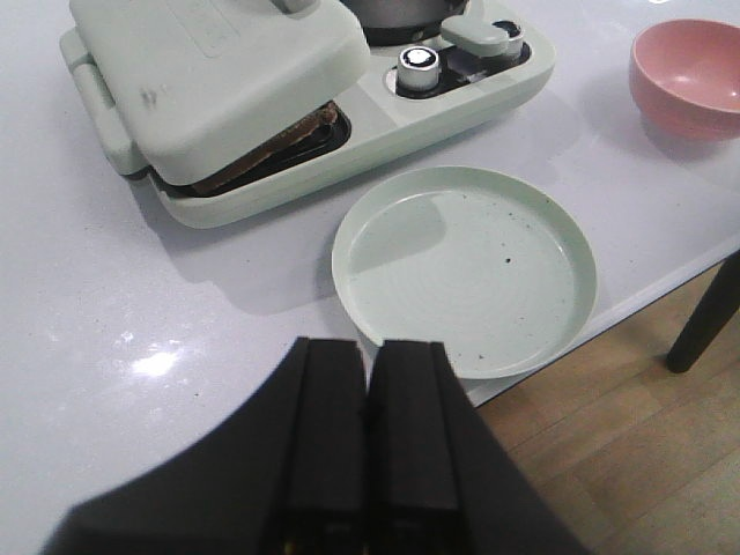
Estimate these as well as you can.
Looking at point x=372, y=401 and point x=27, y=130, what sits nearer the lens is point x=372, y=401.
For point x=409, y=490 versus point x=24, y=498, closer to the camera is point x=409, y=490.
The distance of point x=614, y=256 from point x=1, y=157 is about 51.0 cm.
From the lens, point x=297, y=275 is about 41.5 cm away.
